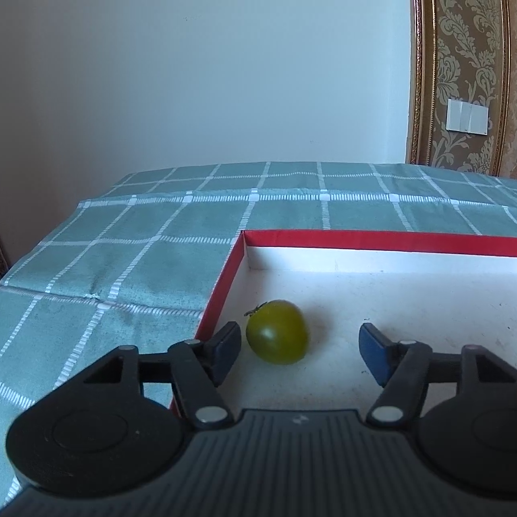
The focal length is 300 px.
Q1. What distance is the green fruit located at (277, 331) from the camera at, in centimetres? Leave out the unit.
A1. 15.1

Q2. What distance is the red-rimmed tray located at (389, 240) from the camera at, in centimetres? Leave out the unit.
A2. 22.9

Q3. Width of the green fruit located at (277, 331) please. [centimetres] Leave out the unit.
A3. 3.3

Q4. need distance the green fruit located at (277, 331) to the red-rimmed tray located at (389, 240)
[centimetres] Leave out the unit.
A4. 12.4

